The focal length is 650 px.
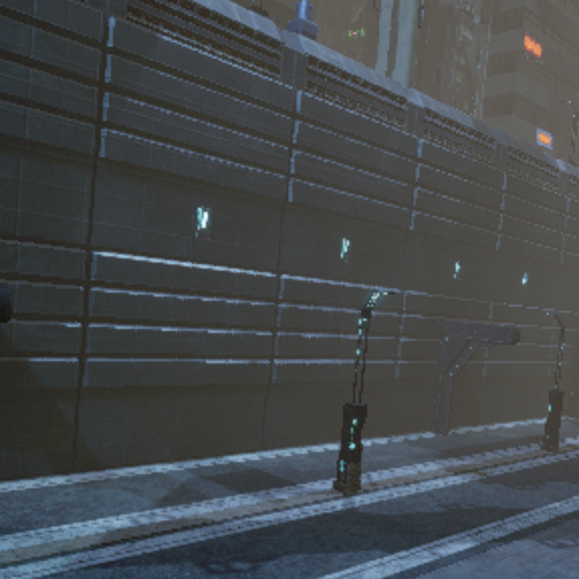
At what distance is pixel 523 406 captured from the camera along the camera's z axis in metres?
31.5

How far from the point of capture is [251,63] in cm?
2130

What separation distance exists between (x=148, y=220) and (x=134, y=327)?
9.83 ft

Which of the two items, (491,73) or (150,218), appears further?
(491,73)

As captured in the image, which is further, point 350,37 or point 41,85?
point 350,37

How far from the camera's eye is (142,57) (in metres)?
18.8

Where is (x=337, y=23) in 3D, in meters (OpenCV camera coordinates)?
(4.24, -20.31, 51.92)

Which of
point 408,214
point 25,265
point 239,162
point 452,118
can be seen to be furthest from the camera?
point 452,118

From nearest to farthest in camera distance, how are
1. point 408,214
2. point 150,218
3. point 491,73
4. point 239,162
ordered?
point 150,218
point 239,162
point 408,214
point 491,73

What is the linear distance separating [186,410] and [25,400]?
14.5 ft

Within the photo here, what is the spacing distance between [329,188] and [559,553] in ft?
46.3

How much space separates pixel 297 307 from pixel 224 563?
10797 mm

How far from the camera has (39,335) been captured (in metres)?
17.5

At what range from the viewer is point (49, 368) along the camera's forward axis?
17.6 m

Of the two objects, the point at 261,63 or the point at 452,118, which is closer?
the point at 261,63

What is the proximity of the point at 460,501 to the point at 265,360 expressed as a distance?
7.90 m

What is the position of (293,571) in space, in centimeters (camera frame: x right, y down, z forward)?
(13, 550, 1230)

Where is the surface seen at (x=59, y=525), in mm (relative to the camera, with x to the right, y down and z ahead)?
(-4692, 5050, 14407)

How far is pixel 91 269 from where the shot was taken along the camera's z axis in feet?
59.9

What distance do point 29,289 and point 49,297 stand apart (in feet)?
1.61

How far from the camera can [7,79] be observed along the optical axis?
55.5ft

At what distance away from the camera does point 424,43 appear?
4336 centimetres

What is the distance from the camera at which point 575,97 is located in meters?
51.5
